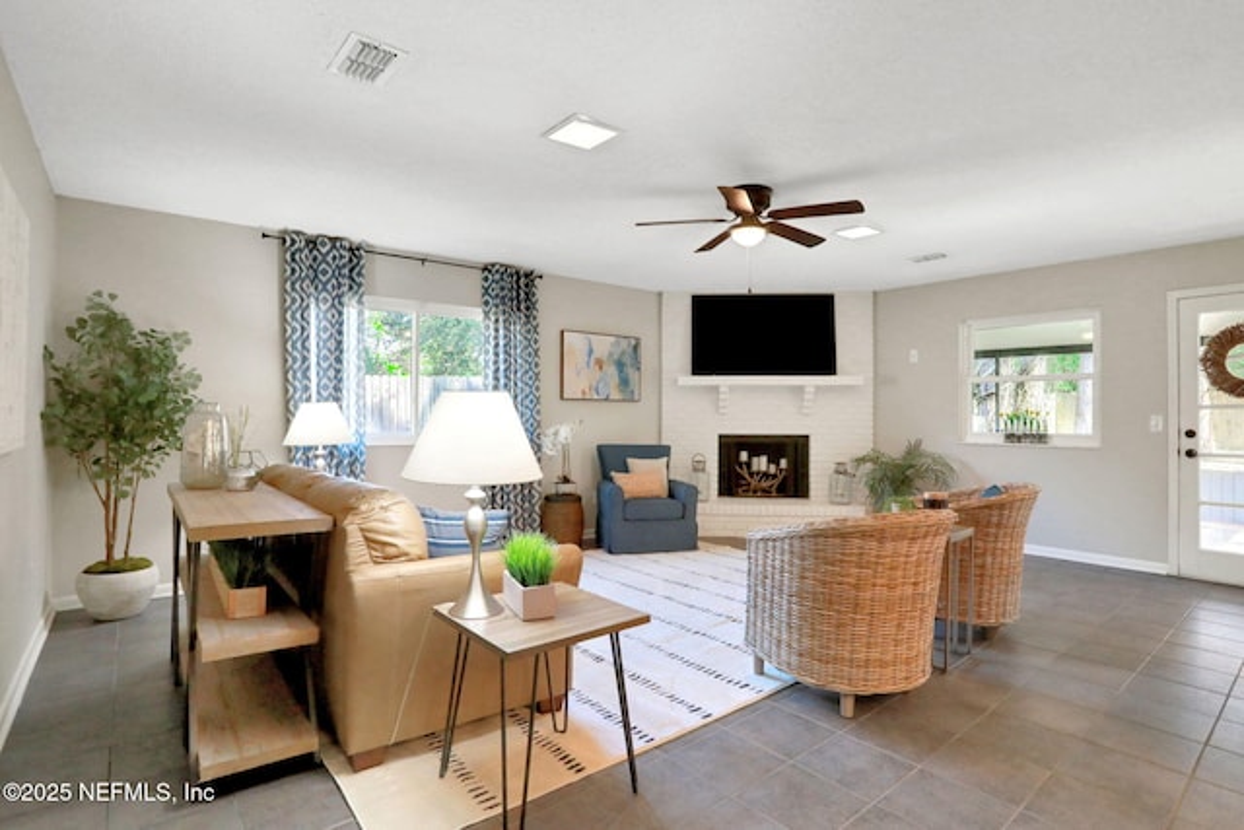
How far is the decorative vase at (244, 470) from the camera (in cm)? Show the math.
Edge pixels: (242, 450), (242, 491)
True size ≈ 16.4 cm
Size in pixels = 491 - 450 = 41 px
Focal length ≈ 660 px
Depth = focal length × true size / size in pixels = 660 × 16.4 / 41 = 264.0 cm
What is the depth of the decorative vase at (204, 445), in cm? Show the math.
Edge pixels: (207, 402), (202, 489)
True size ≈ 35.7 cm
Size in pixels = √((207 - 202)² + (489 - 402)²) = 87 px
Depth = focal length × true size / size in pixels = 660 × 35.7 / 87 = 270.8 cm
